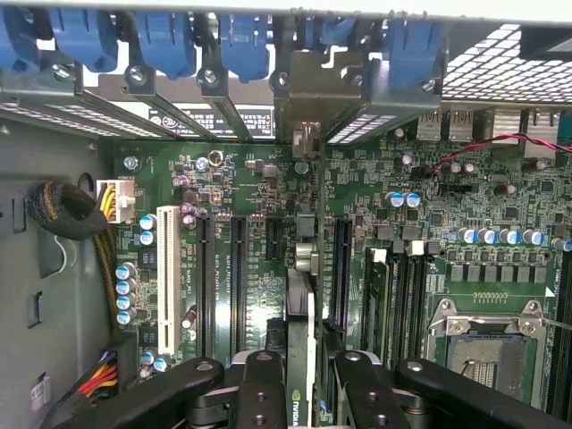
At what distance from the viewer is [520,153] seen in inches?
7.30

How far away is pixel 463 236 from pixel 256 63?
0.562 ft

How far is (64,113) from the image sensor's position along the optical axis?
0.125 metres

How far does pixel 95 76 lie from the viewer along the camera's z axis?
0.098 metres

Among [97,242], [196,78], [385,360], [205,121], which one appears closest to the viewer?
[196,78]

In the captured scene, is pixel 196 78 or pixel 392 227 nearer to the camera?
pixel 196 78

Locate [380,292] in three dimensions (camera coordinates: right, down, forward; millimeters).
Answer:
(54, 42, 199)

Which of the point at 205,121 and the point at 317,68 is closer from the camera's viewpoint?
the point at 317,68

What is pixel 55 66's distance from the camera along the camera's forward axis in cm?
9.4

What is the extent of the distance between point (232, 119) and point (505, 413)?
12.3cm

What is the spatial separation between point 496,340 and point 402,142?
138mm

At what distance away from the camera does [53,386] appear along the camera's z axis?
0.547ft

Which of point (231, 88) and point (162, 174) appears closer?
point (231, 88)

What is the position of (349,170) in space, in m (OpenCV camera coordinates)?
(0.038, -0.029, 0.209)

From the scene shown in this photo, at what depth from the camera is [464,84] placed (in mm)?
147

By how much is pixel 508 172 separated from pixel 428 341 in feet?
0.378

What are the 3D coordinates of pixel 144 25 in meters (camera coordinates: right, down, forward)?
(-0.033, -0.045, 0.081)

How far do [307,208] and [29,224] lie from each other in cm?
13.7

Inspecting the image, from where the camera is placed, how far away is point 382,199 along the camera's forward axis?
211 mm

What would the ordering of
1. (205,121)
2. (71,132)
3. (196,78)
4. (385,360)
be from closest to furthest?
(196,78)
(205,121)
(71,132)
(385,360)

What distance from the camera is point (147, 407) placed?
0.259ft

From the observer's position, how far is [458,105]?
178mm

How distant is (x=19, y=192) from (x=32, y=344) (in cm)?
6.7
